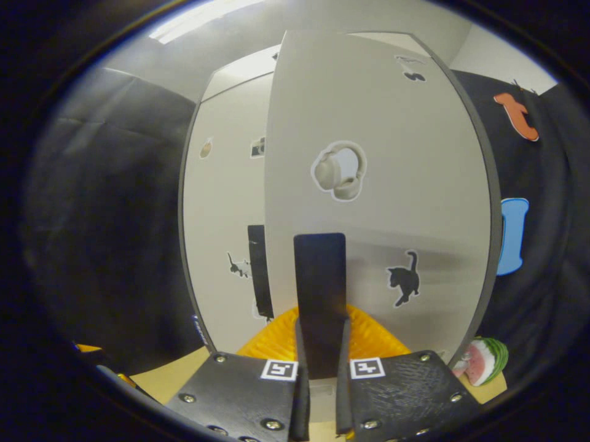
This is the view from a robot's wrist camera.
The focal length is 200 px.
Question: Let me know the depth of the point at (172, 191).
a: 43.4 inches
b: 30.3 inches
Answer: b

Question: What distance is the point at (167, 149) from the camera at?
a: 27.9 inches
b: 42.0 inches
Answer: a

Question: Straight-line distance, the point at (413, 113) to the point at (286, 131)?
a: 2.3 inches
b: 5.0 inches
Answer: b

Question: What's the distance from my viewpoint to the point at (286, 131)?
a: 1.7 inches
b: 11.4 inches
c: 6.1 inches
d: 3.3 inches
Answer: c

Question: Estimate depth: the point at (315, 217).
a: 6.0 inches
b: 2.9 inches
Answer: a

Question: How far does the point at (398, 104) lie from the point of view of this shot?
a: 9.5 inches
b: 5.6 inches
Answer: b

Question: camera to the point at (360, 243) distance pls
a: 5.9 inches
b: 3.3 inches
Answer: a

